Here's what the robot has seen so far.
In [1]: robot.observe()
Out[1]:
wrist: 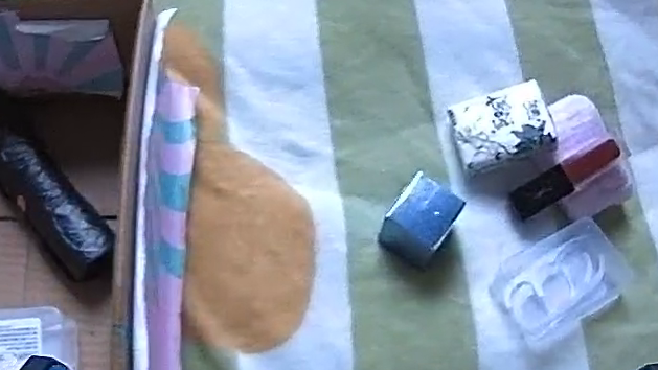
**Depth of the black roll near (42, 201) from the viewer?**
36.4 centimetres.

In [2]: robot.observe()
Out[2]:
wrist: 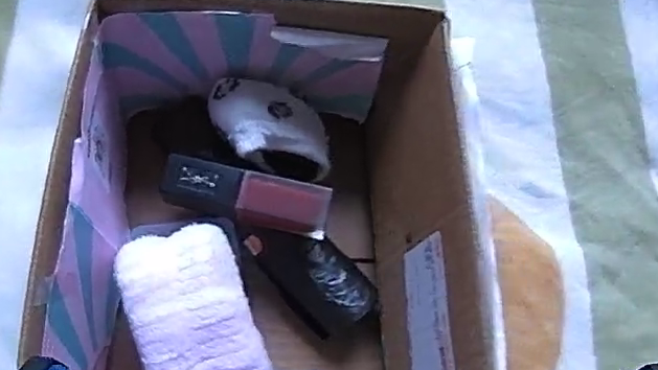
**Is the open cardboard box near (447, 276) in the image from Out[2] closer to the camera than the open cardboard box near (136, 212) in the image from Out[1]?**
Yes.

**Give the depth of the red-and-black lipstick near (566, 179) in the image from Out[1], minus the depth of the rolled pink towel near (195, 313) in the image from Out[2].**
15.0 centimetres.

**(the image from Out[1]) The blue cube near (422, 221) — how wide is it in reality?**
4.0 centimetres.

